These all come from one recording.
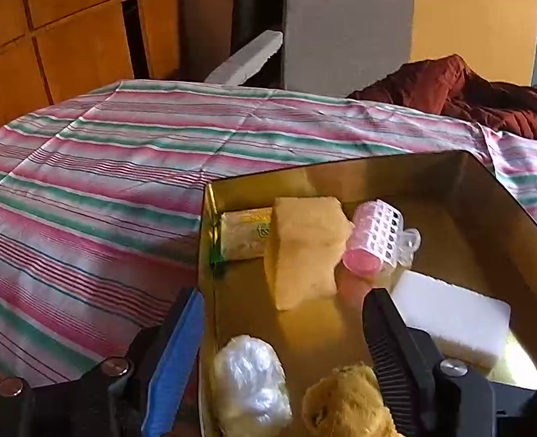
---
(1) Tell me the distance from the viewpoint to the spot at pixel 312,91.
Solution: From where the picture was taken, the spot at pixel 312,91 is about 42.5 in away.
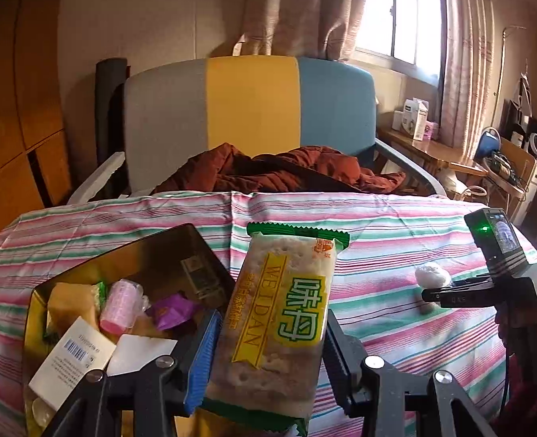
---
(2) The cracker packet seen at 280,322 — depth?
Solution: The range from the camera to the cracker packet seen at 280,322 is 3.8 in.
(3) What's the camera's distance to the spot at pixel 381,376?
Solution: The distance from the camera to the spot at pixel 381,376 is 2.4 in.
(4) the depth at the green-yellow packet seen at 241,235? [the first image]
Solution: From the lens, the green-yellow packet seen at 241,235 is about 13.0 in away.
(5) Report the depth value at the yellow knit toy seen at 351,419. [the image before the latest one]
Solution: The camera sees the yellow knit toy seen at 351,419 at a depth of 6.4 in.
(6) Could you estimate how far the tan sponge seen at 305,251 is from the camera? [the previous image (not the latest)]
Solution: From the look of it, the tan sponge seen at 305,251 is 10.2 in from the camera.
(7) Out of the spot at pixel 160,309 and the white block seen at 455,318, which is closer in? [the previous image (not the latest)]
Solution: Of the spot at pixel 160,309 and the white block seen at 455,318, the shallower in depth is the white block seen at 455,318.
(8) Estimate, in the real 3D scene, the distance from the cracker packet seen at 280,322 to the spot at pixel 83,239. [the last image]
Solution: The estimated distance from the spot at pixel 83,239 to the cracker packet seen at 280,322 is 18.9 in.
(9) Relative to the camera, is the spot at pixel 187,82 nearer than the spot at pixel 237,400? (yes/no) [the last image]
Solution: No.
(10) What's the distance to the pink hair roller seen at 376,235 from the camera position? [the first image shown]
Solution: The distance between the lens and the pink hair roller seen at 376,235 is 11.7 in.
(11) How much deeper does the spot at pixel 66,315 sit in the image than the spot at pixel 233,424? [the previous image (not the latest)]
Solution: The spot at pixel 66,315 sits deeper in the scene than the spot at pixel 233,424, by 3.8 in.
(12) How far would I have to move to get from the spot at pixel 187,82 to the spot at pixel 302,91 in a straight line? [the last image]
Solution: Measured in 3D, the distance from the spot at pixel 187,82 to the spot at pixel 302,91 is 18.7 in.
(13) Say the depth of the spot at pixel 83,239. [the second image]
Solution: From where the picture was taken, the spot at pixel 83,239 is about 15.5 in away.
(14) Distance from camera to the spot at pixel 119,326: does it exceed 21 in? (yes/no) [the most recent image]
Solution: No.
